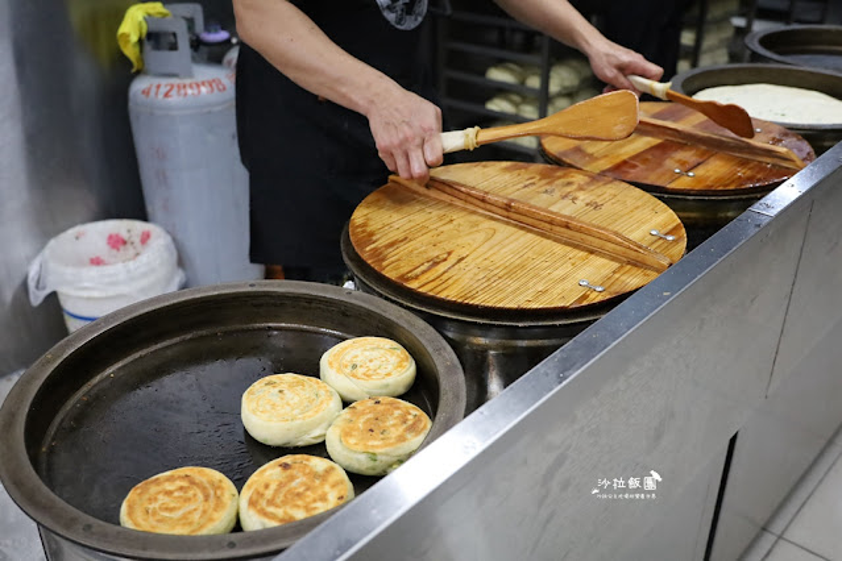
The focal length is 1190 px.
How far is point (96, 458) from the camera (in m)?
1.480
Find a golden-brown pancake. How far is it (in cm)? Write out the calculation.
Position in the image: (182, 503)
Opposite edges: (120, 507), (236, 499)
Span in pixels = √((236 − 120)² + (507 − 499)²) = 116 px
Actual span ≈ 13.6 cm
Distance = focal length × actual span / span in pixels = 1190 × 13.6 / 116 = 139.5 cm
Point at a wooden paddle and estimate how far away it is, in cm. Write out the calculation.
Position in the image: (560, 124)
Opposite edges: (442, 142), (637, 111)
Span in pixels = √((637 − 442)² + (142 − 111)²) = 197 px
Actual span ≈ 30.2 cm
Distance = focal length × actual span / span in pixels = 1190 × 30.2 / 197 = 182.4 cm
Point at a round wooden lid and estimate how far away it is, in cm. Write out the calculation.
Position in the image: (511, 246)
Opposite edges: (351, 239), (685, 239)
Span in pixels = 685 − 351 = 334 px
Actual span ≈ 48.4 cm
Distance = focal length × actual span / span in pixels = 1190 × 48.4 / 334 = 172.4 cm
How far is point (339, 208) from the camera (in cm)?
227.1
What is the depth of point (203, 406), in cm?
156.5
